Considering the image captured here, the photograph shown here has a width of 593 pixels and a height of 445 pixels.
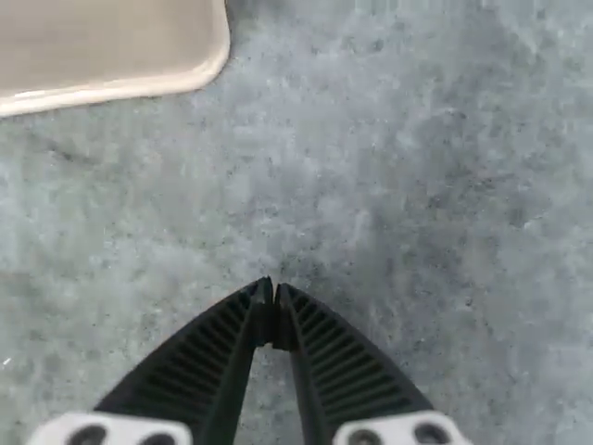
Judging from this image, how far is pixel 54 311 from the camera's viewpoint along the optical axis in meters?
0.136

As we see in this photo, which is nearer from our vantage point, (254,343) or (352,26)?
(254,343)

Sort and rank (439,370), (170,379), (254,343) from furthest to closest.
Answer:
(439,370) → (254,343) → (170,379)

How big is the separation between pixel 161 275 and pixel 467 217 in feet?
0.340

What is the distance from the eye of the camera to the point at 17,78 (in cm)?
14.4

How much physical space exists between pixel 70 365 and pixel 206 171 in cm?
7.6

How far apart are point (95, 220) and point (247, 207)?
0.050 metres

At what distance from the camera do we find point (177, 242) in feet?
0.459

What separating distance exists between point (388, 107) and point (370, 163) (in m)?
0.022

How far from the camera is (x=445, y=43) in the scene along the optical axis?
0.495 feet

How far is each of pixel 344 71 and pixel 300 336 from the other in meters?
0.095

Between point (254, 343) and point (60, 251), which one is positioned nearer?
point (254, 343)

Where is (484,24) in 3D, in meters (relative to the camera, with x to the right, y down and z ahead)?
(0.069, -0.069, 0.151)

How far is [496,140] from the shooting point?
5.76 inches

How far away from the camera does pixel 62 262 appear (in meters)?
0.138

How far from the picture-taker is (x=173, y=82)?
14.5 cm

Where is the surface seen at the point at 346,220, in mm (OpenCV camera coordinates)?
(19, 1, 142)

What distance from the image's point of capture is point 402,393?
0.282ft

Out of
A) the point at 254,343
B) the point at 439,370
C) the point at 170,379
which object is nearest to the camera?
the point at 170,379

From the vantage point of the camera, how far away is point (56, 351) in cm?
13.5

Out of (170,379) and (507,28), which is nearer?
(170,379)

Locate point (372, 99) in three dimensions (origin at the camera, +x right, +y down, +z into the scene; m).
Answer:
(0.028, -0.041, 0.148)
